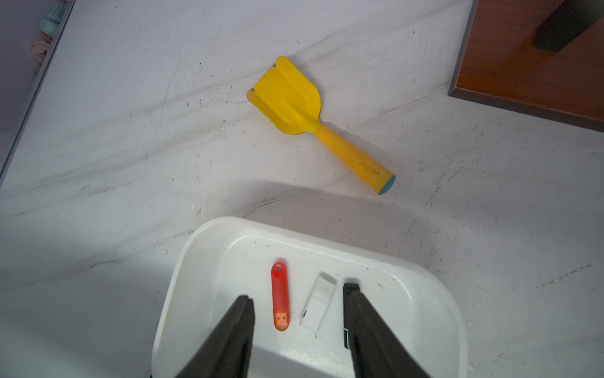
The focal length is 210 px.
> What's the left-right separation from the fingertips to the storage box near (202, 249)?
10.3 centimetres to the left
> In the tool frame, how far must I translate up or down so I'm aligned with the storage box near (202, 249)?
6.9 centimetres down
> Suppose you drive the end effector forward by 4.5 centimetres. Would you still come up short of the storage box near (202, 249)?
yes
